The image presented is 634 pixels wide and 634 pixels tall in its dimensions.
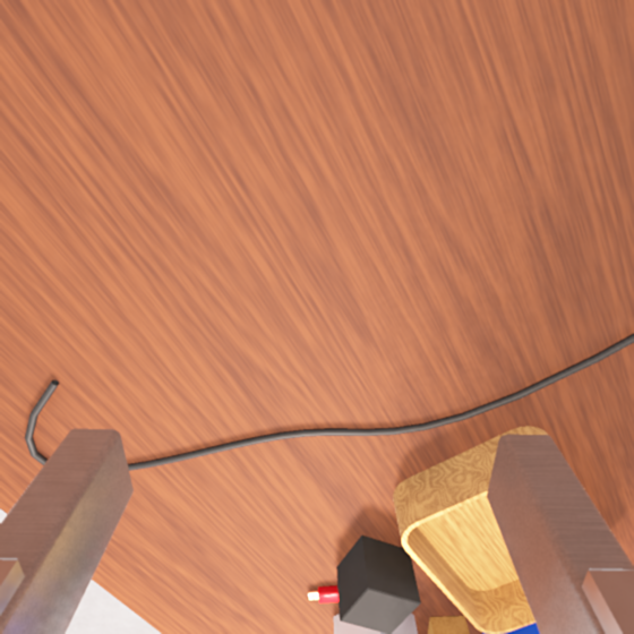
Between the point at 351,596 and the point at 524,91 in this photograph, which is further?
the point at 351,596

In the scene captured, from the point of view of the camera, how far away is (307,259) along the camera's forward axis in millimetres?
211

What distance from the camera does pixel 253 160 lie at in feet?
0.62

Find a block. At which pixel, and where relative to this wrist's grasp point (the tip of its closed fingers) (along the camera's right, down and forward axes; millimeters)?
(376,585), offset (37, 118, 150)

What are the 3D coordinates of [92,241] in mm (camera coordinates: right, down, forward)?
(-99, -33, 205)

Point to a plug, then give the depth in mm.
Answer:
[325, 594], 317 mm

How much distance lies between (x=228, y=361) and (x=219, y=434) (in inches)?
1.91

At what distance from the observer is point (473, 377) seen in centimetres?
24.3

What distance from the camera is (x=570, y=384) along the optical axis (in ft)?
0.81

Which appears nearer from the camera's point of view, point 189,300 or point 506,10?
point 506,10

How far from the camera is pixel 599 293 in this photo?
22.1 cm

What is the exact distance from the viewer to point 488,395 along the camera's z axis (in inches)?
9.79

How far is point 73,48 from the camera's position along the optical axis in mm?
171

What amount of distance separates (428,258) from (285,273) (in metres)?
0.07

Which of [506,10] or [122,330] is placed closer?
[506,10]

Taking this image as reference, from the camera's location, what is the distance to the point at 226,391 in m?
0.24

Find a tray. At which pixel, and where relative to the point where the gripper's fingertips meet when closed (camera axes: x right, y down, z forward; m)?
(463,538), offset (0.096, 0.103, 0.177)

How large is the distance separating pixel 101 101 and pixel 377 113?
107 mm

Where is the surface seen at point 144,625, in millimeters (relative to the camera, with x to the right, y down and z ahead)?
(-538, 962, 1451)

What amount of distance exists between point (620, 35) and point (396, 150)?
0.293 ft
